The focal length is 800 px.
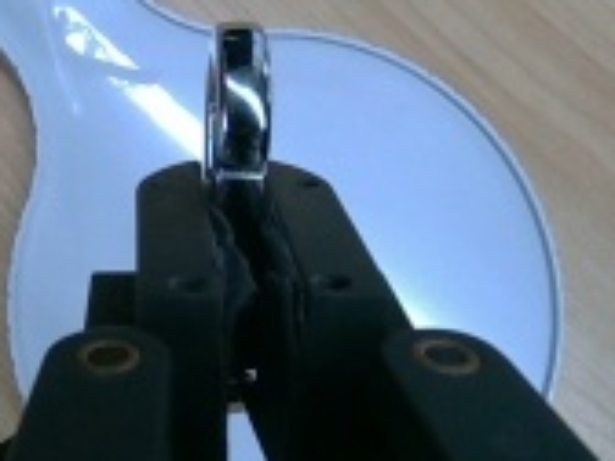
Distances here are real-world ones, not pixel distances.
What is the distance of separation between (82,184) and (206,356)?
0.171 meters

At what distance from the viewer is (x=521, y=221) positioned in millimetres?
266

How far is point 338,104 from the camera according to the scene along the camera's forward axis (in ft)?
0.845

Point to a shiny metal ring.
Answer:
(236, 111)

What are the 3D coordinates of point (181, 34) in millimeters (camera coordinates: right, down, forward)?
(-40, -62, 248)

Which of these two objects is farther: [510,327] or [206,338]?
[510,327]

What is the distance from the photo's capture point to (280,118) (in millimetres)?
254

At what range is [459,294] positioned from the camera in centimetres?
26.0

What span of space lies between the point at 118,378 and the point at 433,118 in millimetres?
208

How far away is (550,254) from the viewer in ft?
0.870

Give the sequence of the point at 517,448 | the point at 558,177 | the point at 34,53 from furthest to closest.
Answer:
1. the point at 558,177
2. the point at 34,53
3. the point at 517,448

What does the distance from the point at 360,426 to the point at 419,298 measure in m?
0.177

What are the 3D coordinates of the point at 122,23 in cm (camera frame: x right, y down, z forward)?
(-5.9, -6.6, 24.4)

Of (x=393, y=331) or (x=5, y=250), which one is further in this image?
(x=5, y=250)

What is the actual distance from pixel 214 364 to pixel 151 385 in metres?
0.011

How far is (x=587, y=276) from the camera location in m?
0.281

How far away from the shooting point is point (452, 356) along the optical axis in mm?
78

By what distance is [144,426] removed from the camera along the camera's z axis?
6.3 centimetres
